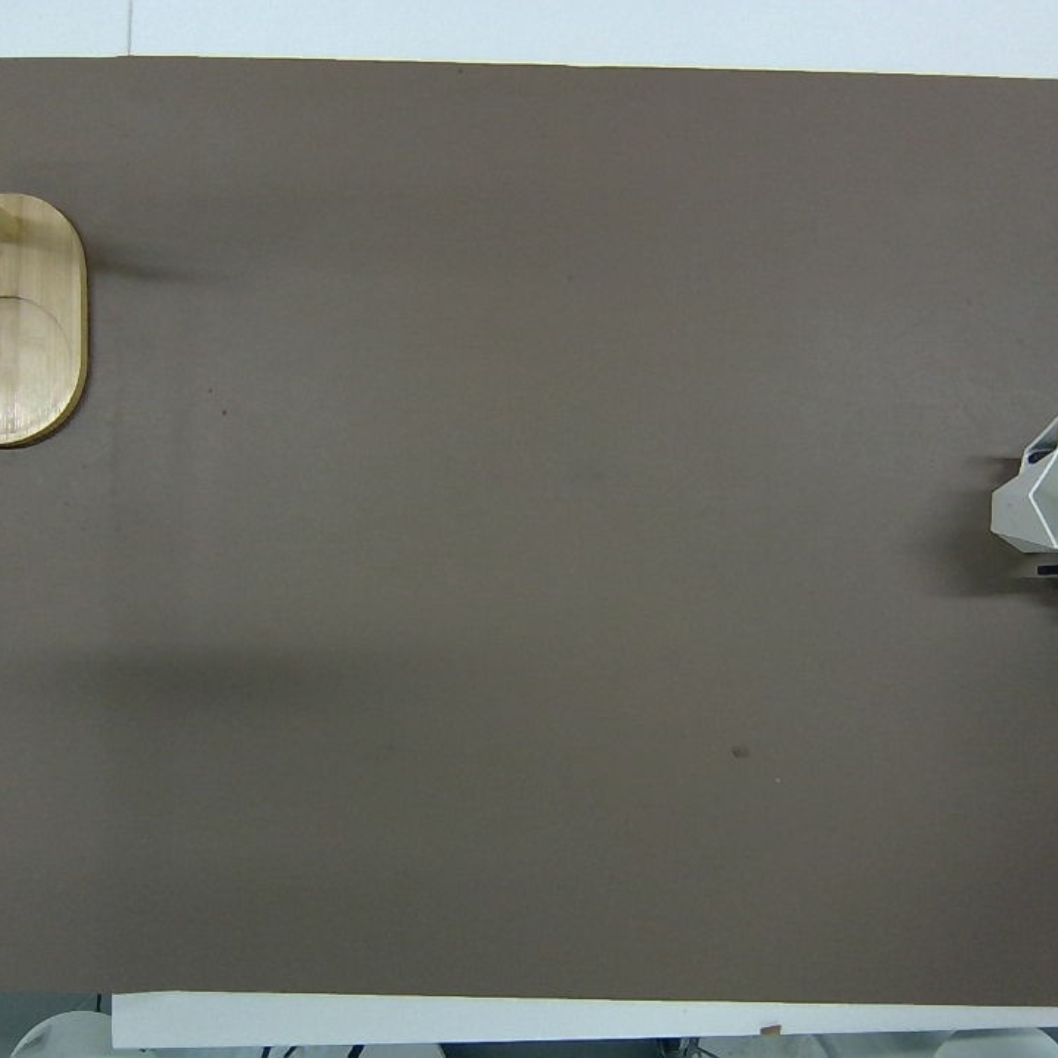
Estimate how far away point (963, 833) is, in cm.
83.7
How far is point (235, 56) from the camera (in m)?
0.886
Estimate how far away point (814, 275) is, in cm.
87.6
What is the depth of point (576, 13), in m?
0.890
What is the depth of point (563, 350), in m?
0.872
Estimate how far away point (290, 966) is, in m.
0.818
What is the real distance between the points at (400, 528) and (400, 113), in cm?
36.7
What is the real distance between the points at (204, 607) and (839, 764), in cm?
55.1
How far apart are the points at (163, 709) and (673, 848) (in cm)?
44.2
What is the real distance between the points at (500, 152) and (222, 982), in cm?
73.9
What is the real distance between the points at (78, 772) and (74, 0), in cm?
67.3
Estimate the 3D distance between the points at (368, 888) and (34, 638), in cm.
34.9
